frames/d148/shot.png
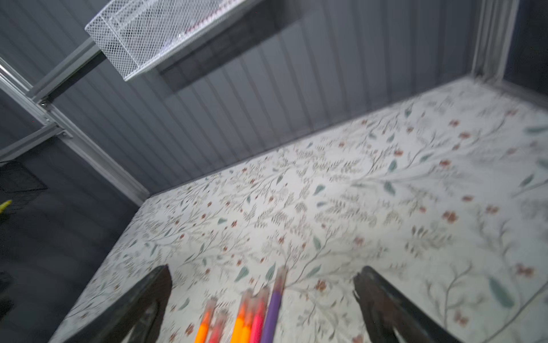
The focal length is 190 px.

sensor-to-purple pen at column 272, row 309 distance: 29 centimeters
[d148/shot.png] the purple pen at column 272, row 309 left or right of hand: Right
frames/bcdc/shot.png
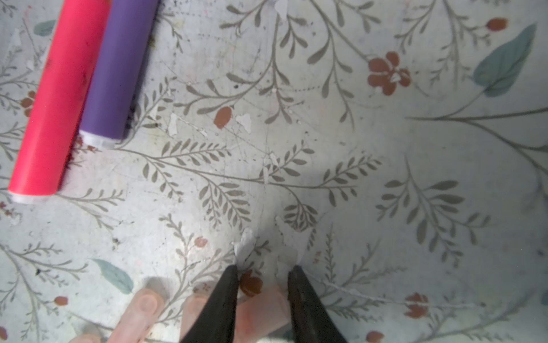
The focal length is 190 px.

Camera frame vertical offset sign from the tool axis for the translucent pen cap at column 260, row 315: Down
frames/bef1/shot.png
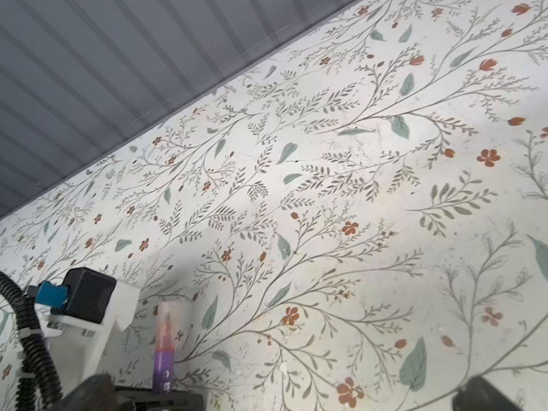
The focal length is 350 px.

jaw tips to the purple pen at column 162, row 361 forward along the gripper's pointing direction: 14 centimeters
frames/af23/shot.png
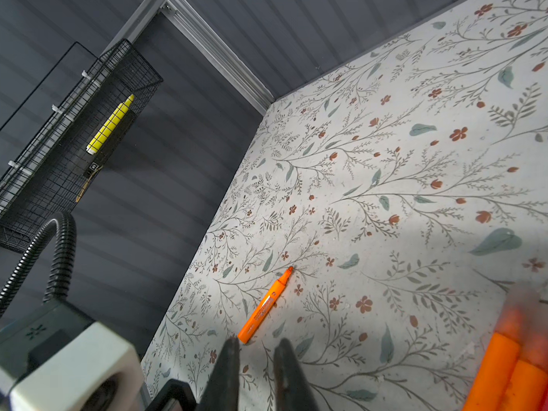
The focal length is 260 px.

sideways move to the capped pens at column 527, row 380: 16 centimeters right
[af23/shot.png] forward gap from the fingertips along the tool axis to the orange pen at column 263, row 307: 20 centimeters
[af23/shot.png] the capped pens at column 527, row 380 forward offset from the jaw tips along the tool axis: 3 centimeters
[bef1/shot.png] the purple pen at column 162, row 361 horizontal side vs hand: Left
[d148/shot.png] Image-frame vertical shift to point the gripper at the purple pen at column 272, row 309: Down
